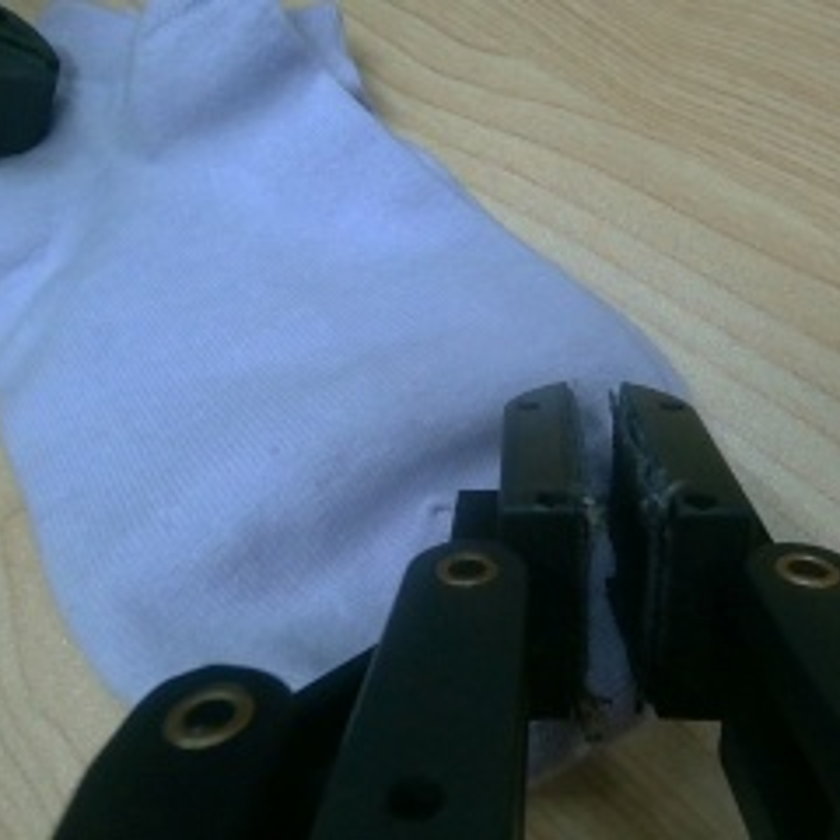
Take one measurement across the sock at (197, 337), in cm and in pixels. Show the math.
Physical span ≈ 8.4 cm
Endpoints: (21, 482), (422, 154)
Span in pixels = √((422 − 21)² + (482 − 154)²) = 518 px
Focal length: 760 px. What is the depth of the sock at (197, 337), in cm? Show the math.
Distance from the camera = focal length × physical span ÷ span in pixels = 760 × 8.4 ÷ 518 = 12.3 cm
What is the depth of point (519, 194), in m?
0.145
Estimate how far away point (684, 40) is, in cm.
15.9
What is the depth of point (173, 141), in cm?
14.4
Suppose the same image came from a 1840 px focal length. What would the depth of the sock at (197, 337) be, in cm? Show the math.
Distance from the camera = focal length × physical span ÷ span in pixels = 1840 × 8.4 ÷ 518 = 29.8 cm
